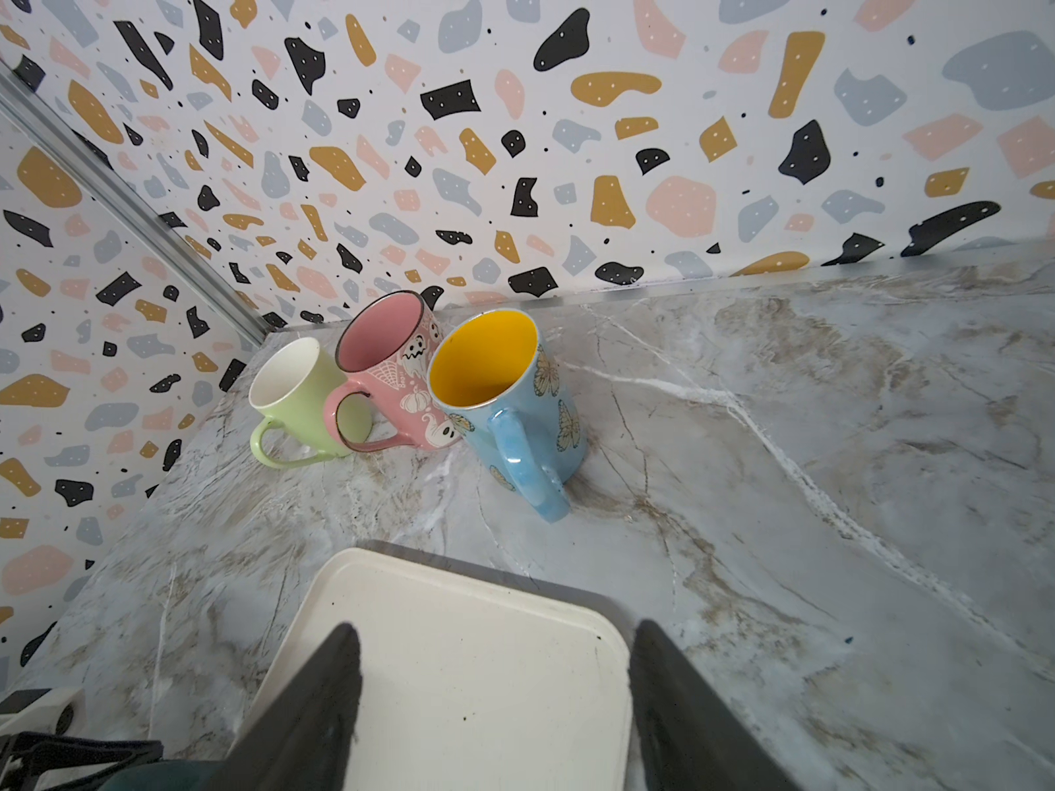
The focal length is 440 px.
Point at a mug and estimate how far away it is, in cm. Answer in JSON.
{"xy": [502, 399], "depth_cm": 26.9}
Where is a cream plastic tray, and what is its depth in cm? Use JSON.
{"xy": [494, 699], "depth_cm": 27.6}
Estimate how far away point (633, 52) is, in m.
0.323
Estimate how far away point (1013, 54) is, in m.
0.262
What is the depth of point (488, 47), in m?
0.352
